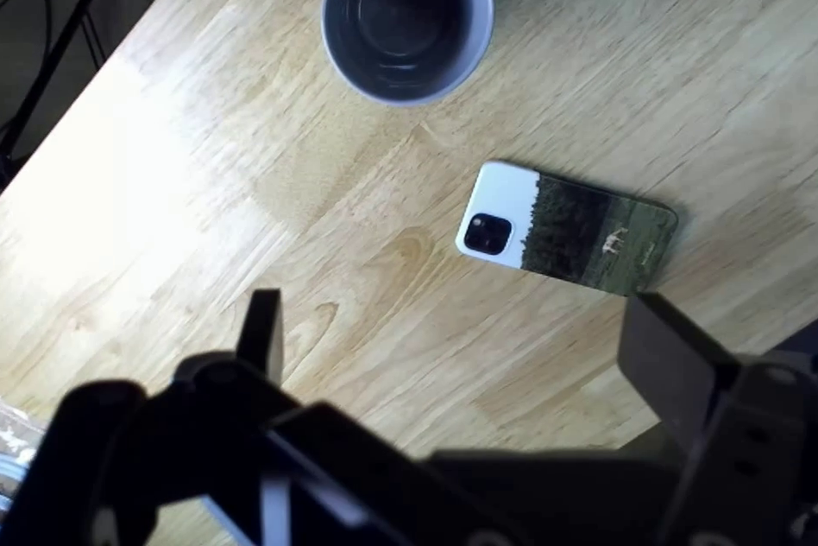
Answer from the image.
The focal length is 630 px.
[request] In the real world, how long is the phone?
A) 246 mm B) 392 mm C) 154 mm
[reply] C
[request] Looking at the phone, how wide is it?
A) 51 mm B) 77 mm
[reply] B
[request] Any idea how far the open mug located at [407, 18] is from the phone located at [567, 228]?
A) 348 mm B) 190 mm
[reply] B
